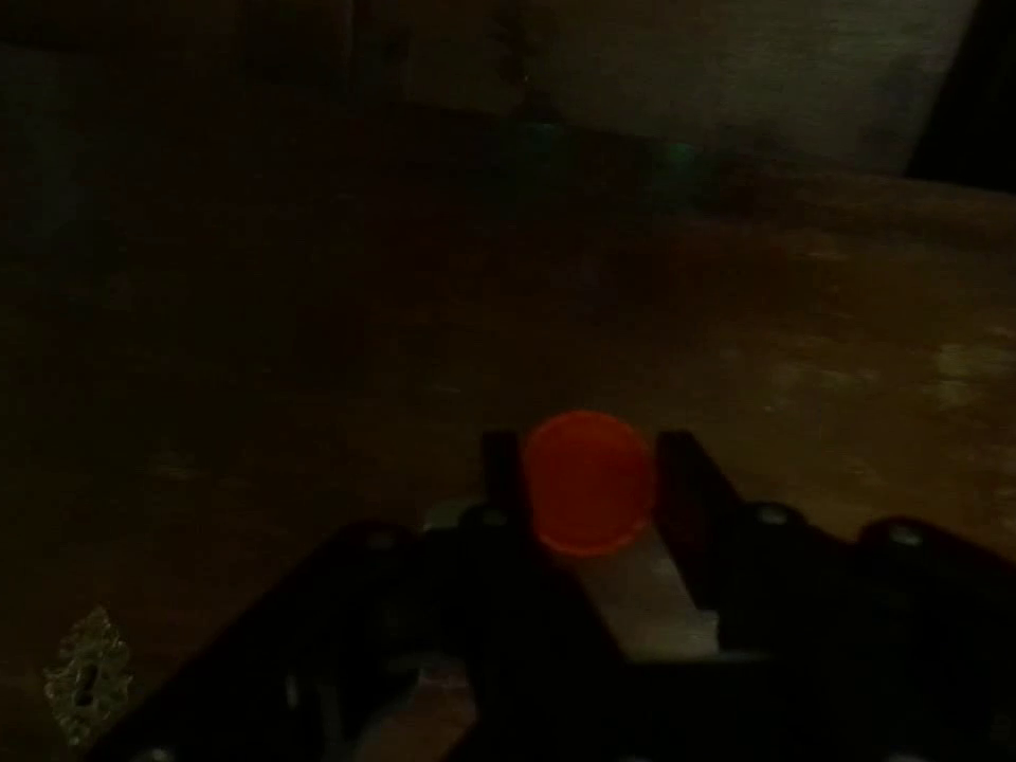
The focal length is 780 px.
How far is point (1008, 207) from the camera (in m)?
0.388
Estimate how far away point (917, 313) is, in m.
0.375
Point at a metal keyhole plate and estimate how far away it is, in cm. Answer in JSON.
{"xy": [86, 677], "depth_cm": 34.1}
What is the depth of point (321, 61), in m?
0.518
